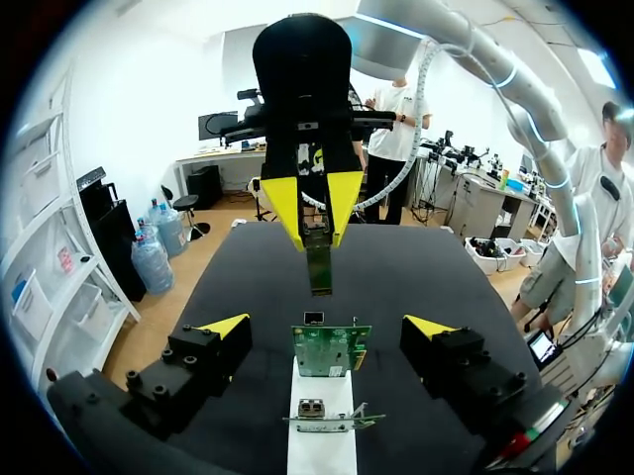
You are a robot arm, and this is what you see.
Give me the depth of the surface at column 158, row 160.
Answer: Roughly 1608 mm from the viewpoint.
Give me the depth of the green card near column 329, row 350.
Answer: Roughly 182 mm from the viewpoint.
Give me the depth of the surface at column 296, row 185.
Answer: Roughly 111 mm from the viewpoint.
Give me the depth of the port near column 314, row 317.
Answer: Roughly 165 mm from the viewpoint.
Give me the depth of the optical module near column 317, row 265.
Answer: Roughly 122 mm from the viewpoint.
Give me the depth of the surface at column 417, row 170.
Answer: Roughly 2264 mm from the viewpoint.
